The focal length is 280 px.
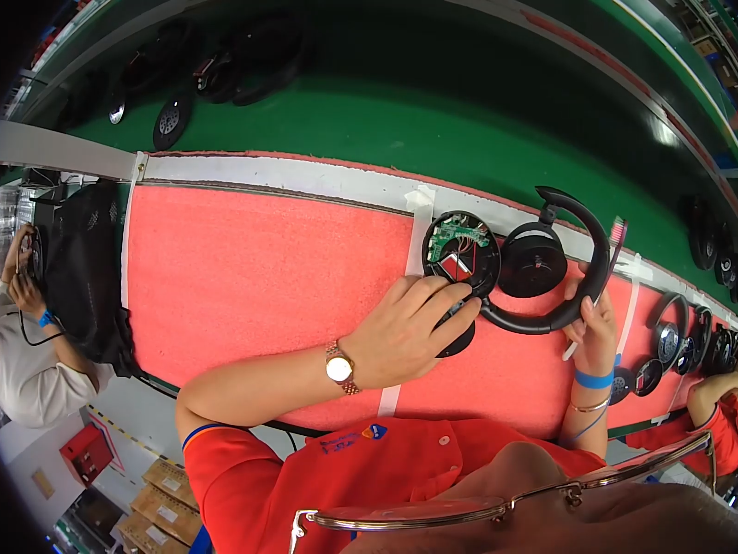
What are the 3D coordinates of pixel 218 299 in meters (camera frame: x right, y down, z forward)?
(-0.177, 0.025, 0.295)

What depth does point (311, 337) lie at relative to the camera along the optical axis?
0.983 feet

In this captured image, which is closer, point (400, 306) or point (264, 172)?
point (400, 306)

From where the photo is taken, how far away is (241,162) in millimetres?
286

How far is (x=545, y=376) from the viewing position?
1.005 ft

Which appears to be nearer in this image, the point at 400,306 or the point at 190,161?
the point at 400,306

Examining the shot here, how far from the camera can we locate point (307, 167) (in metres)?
0.287

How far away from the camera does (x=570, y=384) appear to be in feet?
1.010

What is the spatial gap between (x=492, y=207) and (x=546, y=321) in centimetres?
14.4

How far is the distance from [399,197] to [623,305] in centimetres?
36.8

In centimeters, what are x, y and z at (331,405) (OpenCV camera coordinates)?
(-4.8, 15.2, 31.0)

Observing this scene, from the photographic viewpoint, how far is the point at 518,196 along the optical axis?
0.286 m

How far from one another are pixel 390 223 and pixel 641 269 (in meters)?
0.410

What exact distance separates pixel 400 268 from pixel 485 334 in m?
0.124

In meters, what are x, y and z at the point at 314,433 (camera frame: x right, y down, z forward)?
(-0.074, 0.200, 0.321)

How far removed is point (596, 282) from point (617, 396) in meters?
0.259

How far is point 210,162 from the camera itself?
0.942 ft

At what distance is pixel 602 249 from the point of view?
0.209 metres

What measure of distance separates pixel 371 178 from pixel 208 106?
0.780 feet

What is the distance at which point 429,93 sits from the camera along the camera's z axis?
0.932 ft
